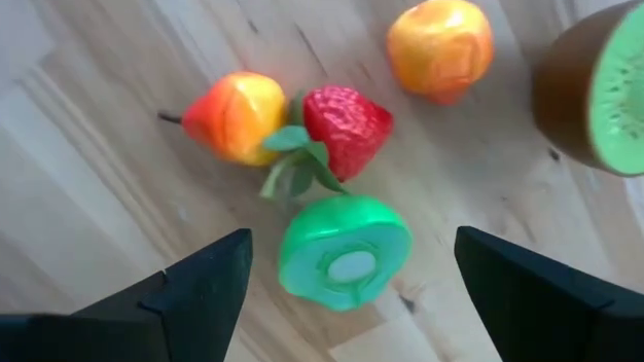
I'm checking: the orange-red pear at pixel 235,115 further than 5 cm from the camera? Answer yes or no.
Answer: Yes.
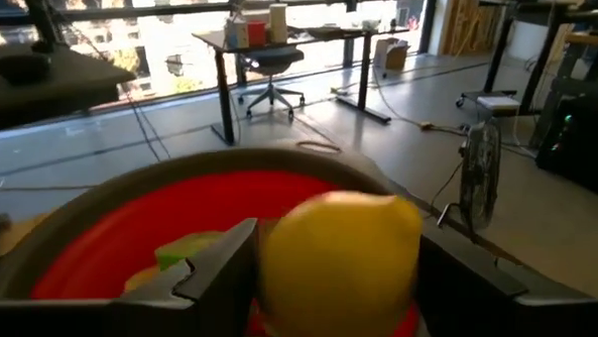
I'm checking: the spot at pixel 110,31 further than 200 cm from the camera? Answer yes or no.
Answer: Yes.
